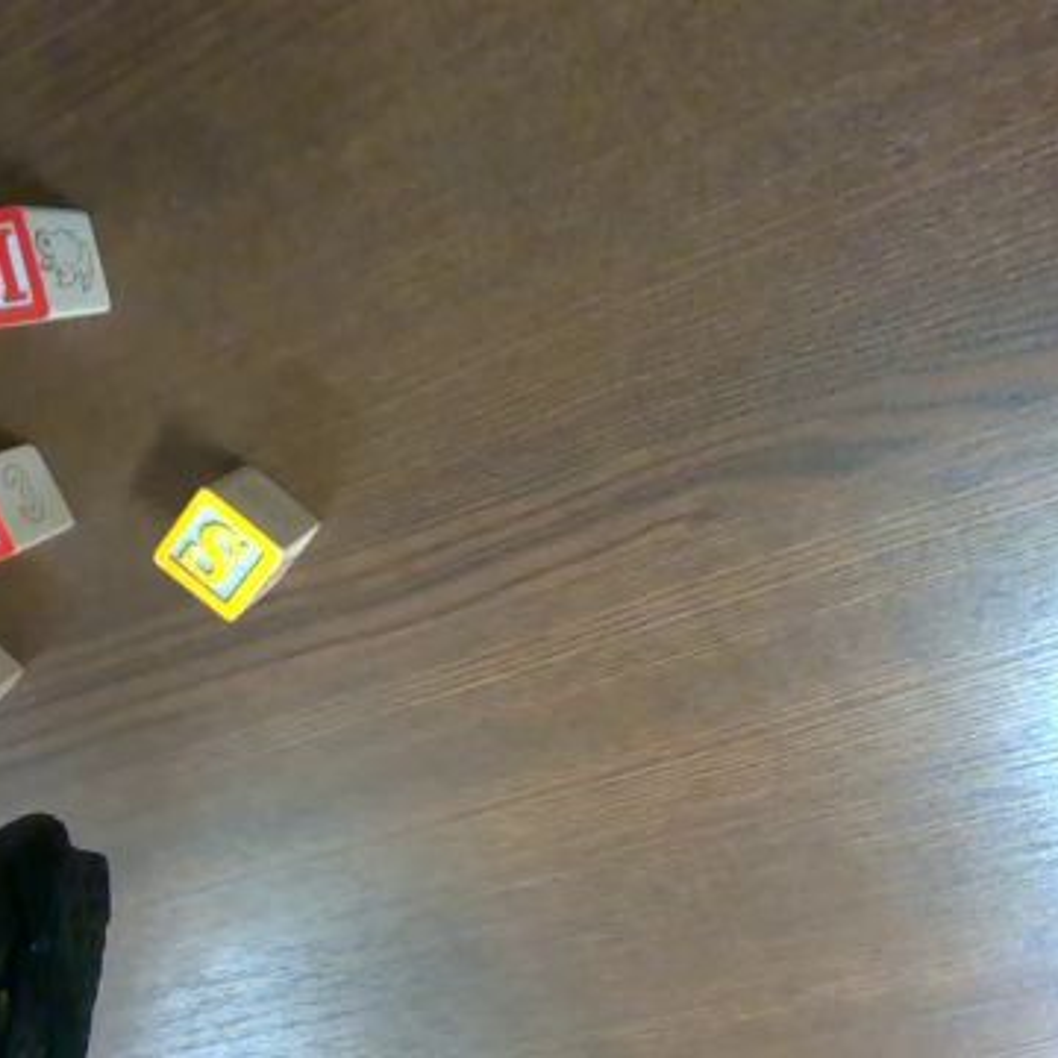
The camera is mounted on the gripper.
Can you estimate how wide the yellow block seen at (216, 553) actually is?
3.1cm
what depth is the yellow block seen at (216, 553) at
28.0cm
